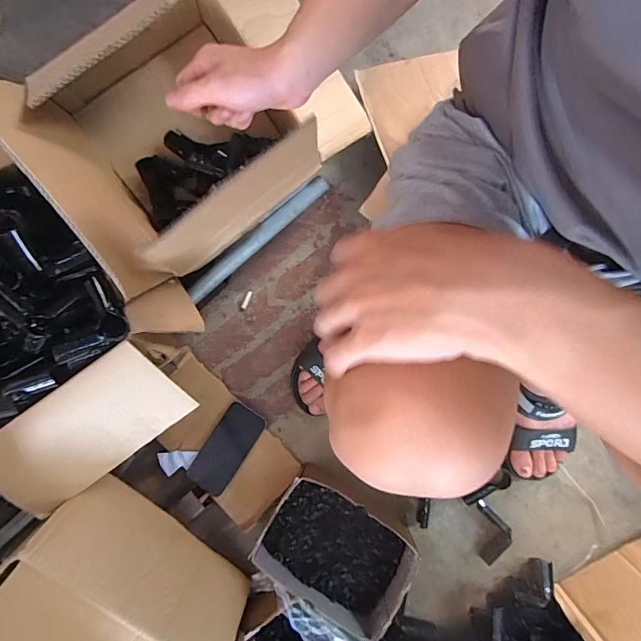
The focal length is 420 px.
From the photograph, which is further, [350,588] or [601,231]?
[350,588]

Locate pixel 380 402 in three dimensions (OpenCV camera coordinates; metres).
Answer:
(0.037, 0.050, 0.253)

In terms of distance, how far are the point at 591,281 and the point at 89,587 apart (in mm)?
640

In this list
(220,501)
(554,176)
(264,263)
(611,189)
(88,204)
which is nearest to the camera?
(611,189)

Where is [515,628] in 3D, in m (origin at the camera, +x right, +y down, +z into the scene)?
(0.285, 0.452, 0.611)

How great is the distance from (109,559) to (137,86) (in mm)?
722

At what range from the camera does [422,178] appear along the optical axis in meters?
0.392

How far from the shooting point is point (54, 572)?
514mm

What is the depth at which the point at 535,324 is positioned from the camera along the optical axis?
0.184 m

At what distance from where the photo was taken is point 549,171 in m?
0.347

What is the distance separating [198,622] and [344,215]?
2.152 ft

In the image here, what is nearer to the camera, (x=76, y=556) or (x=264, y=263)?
(x=76, y=556)

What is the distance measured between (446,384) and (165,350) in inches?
17.63

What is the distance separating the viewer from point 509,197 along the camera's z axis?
38.3 centimetres

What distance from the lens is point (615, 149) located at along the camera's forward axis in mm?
285

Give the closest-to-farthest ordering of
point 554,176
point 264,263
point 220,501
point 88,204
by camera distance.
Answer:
point 554,176 < point 88,204 < point 220,501 < point 264,263

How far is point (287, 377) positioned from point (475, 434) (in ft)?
1.628

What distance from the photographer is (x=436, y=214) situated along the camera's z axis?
1.107 feet

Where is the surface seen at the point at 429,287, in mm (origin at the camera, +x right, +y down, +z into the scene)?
(54, -17, 208)

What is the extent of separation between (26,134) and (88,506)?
48.4 centimetres

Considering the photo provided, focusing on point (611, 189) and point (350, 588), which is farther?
point (350, 588)

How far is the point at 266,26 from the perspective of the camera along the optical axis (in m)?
0.603

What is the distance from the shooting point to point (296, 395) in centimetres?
69.2
